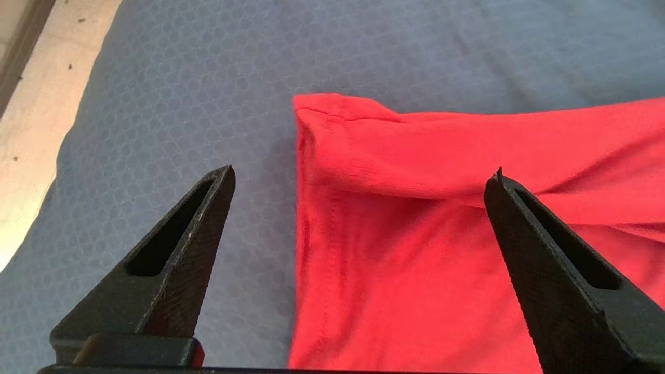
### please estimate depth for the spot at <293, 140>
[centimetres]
~16.8 cm

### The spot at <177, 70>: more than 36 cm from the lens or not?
no

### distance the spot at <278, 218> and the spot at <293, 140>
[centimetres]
~3.9 cm

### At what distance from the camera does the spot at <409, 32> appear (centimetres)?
~17.5 cm

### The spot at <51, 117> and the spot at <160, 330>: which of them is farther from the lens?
the spot at <51, 117>

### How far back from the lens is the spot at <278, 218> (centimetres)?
~16.4 cm

